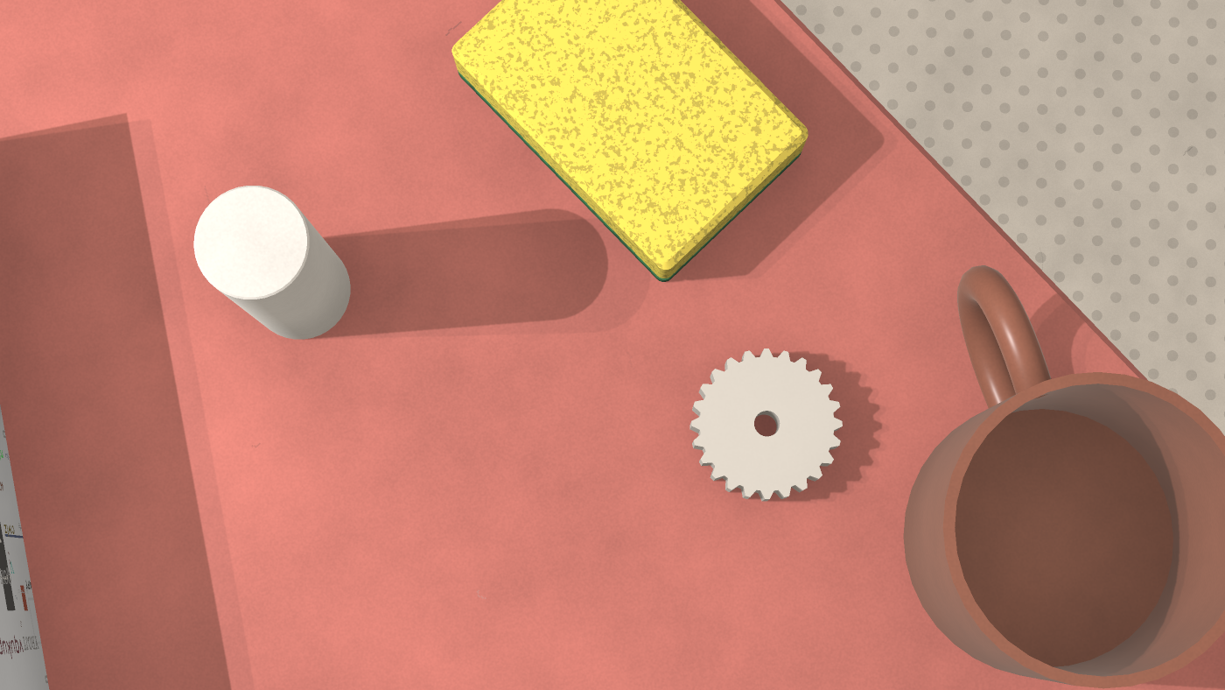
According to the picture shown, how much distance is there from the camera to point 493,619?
628 mm

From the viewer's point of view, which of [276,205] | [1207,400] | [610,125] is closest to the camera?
[276,205]

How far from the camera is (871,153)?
2.111 feet

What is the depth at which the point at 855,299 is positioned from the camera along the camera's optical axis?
25.13 inches

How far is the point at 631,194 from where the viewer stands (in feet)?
2.018

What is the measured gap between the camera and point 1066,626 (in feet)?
2.044

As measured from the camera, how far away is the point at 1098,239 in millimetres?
1298

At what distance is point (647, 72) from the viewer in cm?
61.9

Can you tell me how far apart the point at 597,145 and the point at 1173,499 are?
19.2 centimetres

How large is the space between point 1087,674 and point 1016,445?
9.4 cm

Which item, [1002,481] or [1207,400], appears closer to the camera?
[1002,481]

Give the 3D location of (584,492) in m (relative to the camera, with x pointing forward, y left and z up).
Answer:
(0.632, 0.008, -0.043)

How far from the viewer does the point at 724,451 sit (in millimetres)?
620

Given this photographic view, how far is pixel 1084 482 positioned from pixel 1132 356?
68.5 cm

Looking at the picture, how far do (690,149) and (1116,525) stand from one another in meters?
0.163

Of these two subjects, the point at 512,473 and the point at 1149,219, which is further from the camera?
the point at 1149,219

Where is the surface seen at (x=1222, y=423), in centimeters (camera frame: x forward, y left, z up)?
(128.5, -36.0, -4.6)
